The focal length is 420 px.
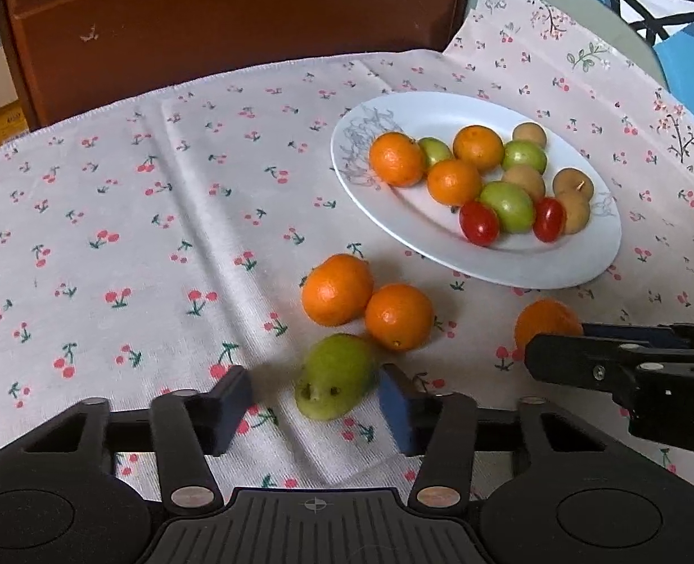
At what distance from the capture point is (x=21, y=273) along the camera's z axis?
0.612 feet

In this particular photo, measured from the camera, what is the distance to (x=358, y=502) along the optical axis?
0.062 metres

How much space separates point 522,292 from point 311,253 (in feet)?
0.380

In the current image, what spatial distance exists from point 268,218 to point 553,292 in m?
0.166

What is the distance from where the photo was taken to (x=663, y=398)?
91 millimetres

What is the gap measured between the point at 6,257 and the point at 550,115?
46.0 centimetres

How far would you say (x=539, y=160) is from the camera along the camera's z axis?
255 mm

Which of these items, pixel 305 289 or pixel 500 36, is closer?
pixel 305 289

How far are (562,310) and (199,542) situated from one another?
168 mm

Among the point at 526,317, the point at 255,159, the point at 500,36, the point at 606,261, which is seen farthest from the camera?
the point at 500,36

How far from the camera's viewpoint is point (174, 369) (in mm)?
169

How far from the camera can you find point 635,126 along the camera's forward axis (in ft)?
0.939

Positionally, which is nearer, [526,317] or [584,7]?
[526,317]

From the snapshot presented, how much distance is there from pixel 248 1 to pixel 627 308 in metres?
0.366

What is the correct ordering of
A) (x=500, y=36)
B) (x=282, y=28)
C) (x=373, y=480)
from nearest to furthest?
1. (x=373, y=480)
2. (x=282, y=28)
3. (x=500, y=36)

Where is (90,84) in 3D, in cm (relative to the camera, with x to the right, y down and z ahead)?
(-21.1, -16.5, 27.3)

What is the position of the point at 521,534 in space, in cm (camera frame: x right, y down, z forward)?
(2.7, 3.8, 5.1)

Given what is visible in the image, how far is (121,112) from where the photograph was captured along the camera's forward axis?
285 mm

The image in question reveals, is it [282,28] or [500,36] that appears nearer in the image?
[282,28]

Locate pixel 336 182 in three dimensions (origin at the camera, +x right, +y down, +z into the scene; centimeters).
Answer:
(-0.6, -6.2, 25.7)

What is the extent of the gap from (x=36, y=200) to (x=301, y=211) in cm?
18.4

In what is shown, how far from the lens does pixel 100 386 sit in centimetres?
15.8

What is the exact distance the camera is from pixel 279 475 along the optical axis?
0.146m
